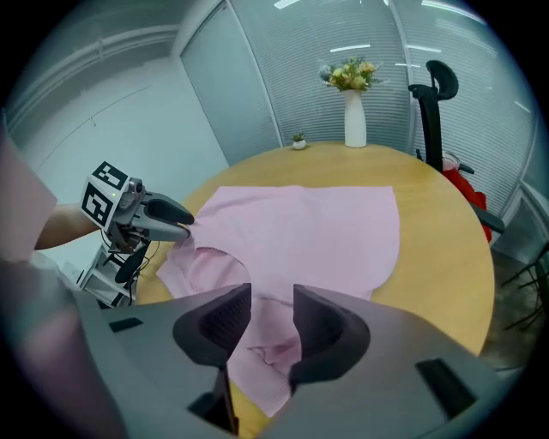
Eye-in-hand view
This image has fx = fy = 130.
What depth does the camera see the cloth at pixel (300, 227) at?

19.9 cm

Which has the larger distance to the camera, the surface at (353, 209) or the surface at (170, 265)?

the surface at (170, 265)

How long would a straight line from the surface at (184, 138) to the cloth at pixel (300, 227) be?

199.6 cm

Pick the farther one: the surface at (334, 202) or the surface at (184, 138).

the surface at (184, 138)

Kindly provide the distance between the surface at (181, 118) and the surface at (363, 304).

218.6 cm

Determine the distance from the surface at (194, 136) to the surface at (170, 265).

191.7 cm

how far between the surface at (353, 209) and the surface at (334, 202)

3.6 cm

